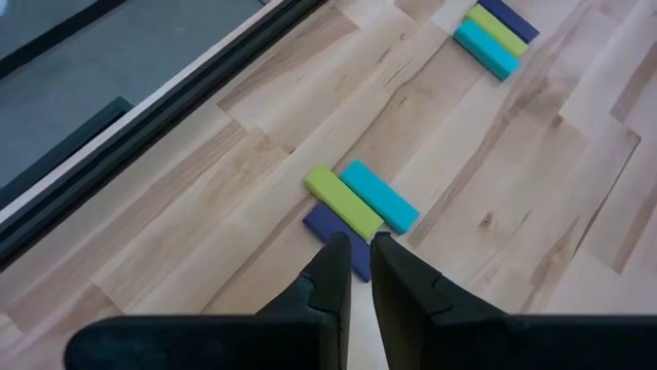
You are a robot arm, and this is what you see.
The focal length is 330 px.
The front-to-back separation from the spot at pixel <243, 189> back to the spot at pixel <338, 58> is 51 mm.
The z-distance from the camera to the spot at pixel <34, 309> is 255 mm.
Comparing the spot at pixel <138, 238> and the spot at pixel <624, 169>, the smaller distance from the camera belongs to the spot at pixel <138, 238>.
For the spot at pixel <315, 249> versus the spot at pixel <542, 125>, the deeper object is the spot at pixel <542, 125>.
